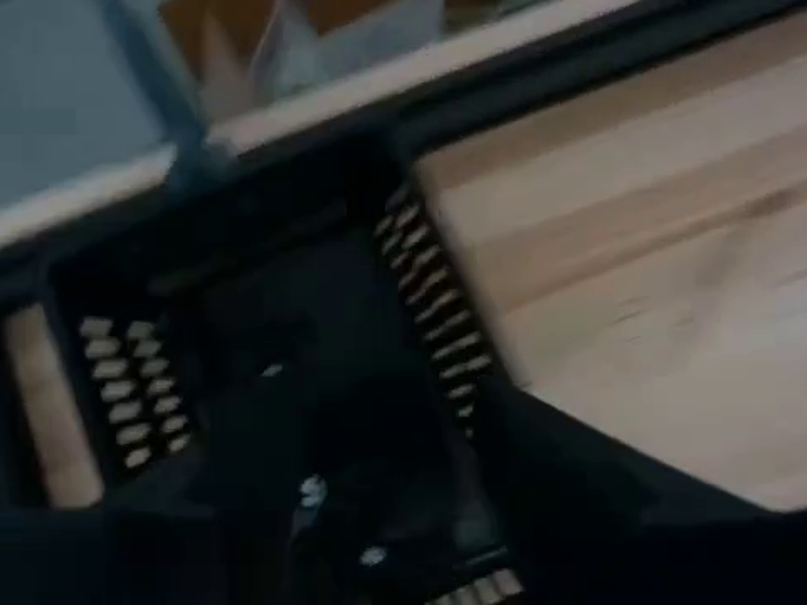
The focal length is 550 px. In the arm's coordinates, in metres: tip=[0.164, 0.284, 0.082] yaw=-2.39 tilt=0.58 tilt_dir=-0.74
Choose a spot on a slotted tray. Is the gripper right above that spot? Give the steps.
Slotted tray: at (295, 363)
Spot straight below the gripper: (390, 415)
Offset right in the image ≈ -0.034 m
Offset up in the image ≈ 0.018 m
Image right, in the arm's axes = (cos(yaw), sin(yaw)) = (cos(-2.39), sin(-2.39)) = (-0.731, -0.683)
Image up, in the arm's axes = (-sin(yaw), cos(yaw)) = (0.683, -0.731)
Move = offset right × image right + offset up × image up = -0.034 × (-0.731, -0.683) + 0.018 × (0.683, -0.731) = (0.037, 0.010) m
Target = tip + move = (0.164, 0.284) + (0.037, 0.010) = (0.201, 0.294) m
Distance to move = √(0.037² + 0.010²) = 0.038 m
Lined up (within 0.02 m)? 0.038 ≥ 0.02, so no
